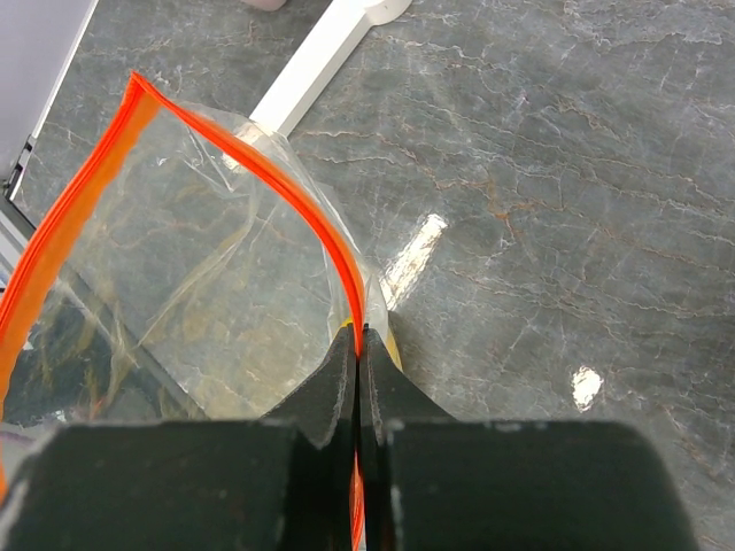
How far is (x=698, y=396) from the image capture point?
0.275m

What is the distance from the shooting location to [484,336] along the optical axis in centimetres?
32.3

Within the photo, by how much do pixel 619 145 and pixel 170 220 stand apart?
14.95 inches

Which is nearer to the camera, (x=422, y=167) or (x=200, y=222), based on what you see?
(x=422, y=167)

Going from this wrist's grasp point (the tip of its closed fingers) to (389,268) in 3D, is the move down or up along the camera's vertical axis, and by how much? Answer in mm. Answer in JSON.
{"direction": "up", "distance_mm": 27}

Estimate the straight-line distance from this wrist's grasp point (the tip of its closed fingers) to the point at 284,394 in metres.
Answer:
0.259

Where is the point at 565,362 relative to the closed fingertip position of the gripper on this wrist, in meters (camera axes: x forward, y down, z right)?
(0.154, 0.037, 0.138)

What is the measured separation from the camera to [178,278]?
42.5 cm

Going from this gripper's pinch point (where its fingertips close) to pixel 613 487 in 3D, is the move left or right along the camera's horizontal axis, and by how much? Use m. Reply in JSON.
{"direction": "right", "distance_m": 0.019}

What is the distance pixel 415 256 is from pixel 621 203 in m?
0.143

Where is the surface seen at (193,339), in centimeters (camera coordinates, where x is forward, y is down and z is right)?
(41.9, 5.9, -16.1)

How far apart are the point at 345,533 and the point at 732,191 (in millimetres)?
314

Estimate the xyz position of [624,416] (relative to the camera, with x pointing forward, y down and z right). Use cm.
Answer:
(29.0, 9.1, 16.9)

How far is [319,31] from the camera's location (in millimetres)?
349

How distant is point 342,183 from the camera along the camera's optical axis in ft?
1.197

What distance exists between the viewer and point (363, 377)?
10.3 cm

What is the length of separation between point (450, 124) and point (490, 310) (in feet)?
0.460

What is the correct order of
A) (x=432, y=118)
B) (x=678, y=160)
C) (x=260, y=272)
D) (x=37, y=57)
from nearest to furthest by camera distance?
(x=678, y=160), (x=432, y=118), (x=260, y=272), (x=37, y=57)

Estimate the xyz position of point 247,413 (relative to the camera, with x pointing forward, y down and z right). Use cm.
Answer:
(39.9, 12.2, -10.5)

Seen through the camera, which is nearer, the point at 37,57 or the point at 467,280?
the point at 467,280

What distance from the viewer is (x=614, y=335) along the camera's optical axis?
0.292 m

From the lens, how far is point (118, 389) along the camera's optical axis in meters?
0.436

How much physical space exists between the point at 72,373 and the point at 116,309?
0.074 meters

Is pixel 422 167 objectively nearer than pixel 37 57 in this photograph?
Yes

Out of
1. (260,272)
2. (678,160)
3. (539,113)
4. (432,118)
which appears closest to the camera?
(678,160)

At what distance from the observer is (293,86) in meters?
0.359

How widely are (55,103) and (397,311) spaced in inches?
18.01
